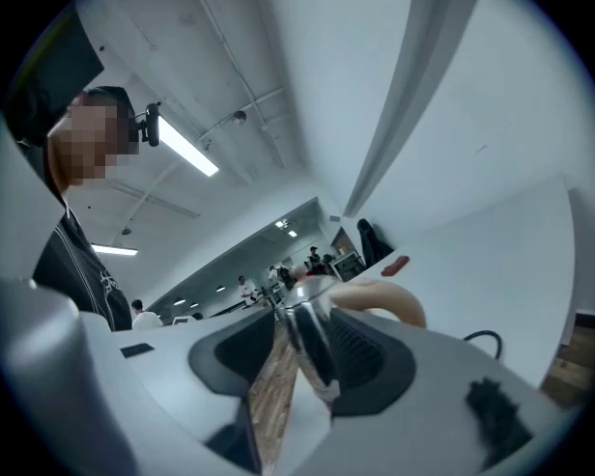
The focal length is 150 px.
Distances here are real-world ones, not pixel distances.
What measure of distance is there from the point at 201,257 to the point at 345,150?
337.9 centimetres

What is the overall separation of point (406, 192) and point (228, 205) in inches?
122.78

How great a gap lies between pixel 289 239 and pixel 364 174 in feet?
10.774

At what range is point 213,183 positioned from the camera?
2667mm

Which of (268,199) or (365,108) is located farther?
(268,199)

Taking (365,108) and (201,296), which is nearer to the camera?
(365,108)

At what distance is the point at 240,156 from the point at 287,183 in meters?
1.013

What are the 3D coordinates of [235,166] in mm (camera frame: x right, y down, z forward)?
(-1091, -1237, 2282)

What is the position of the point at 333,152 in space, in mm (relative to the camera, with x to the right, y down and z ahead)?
(377, -905, 1371)

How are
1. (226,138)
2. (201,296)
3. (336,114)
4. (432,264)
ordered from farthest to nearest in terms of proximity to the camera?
(201,296) → (226,138) → (336,114) → (432,264)

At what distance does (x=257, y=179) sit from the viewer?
2934 millimetres

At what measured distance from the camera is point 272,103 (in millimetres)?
1480

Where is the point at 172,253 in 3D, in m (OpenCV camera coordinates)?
(-3.215, 0.410, 3.109)

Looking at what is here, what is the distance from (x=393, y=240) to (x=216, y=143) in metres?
2.648

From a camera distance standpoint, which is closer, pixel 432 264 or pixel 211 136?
pixel 432 264

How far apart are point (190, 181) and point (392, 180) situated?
311.9cm

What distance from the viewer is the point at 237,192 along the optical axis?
2.970 meters

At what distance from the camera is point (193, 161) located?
1.467 metres

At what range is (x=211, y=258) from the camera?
2898 mm

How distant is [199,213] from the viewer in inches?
120.54

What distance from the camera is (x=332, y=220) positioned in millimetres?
2710

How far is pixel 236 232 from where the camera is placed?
2.857m

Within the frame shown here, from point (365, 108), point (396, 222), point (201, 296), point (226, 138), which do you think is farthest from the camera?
point (201, 296)
